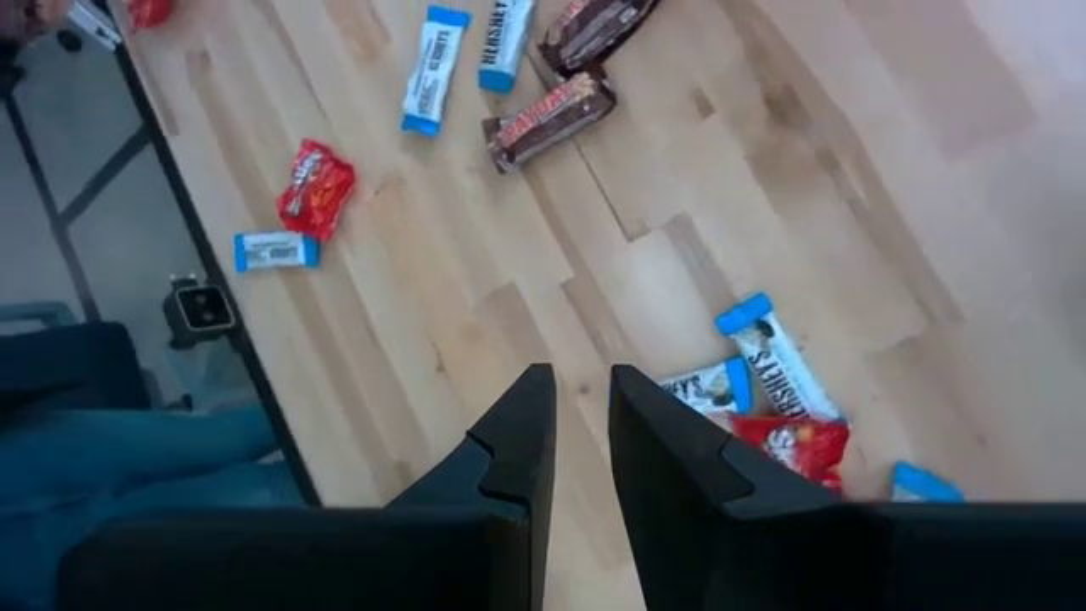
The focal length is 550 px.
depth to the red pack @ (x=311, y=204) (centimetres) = 45.3
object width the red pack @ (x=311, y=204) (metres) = 0.047
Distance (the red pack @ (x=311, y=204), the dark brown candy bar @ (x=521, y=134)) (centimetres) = 19.3
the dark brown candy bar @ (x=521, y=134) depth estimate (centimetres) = 38.0
